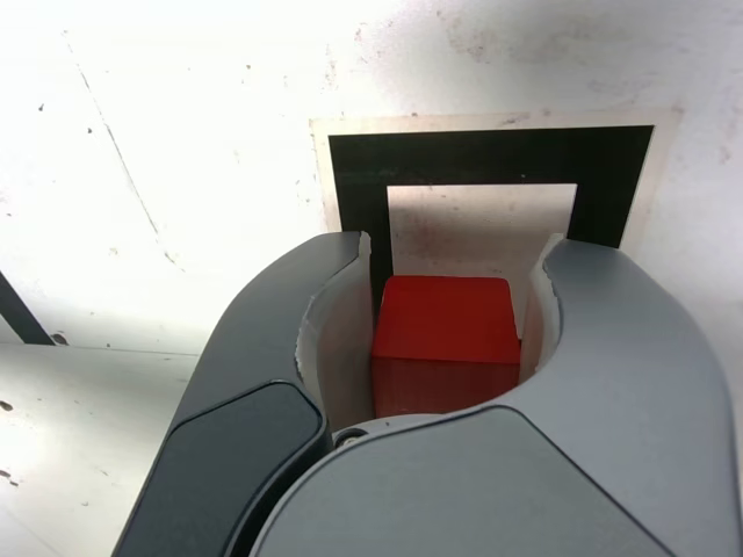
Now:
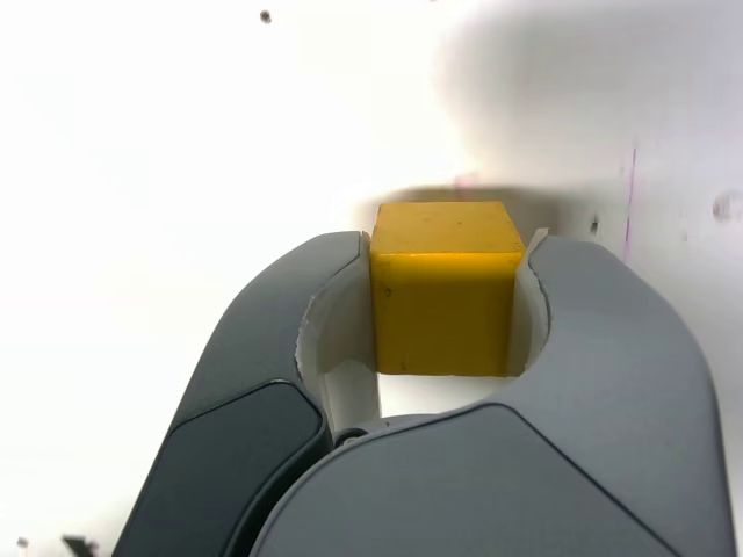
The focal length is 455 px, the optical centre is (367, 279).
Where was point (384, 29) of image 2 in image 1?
out of view
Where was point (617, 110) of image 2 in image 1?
out of view
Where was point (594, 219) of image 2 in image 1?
out of view
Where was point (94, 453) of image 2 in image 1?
out of view
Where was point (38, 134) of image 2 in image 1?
out of view
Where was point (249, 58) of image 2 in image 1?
out of view
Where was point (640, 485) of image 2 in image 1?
on the gripper
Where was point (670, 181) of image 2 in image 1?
out of view
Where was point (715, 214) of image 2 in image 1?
out of view
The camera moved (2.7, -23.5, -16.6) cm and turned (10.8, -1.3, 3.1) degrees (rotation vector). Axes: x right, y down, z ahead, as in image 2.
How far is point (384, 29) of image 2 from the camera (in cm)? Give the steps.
In image 1: out of view, so can't triangulate
Estimated depth ≈ 15.2 cm
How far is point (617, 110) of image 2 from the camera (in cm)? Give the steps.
In image 1: out of view, so can't triangulate
Estimated depth ≈ 15.3 cm
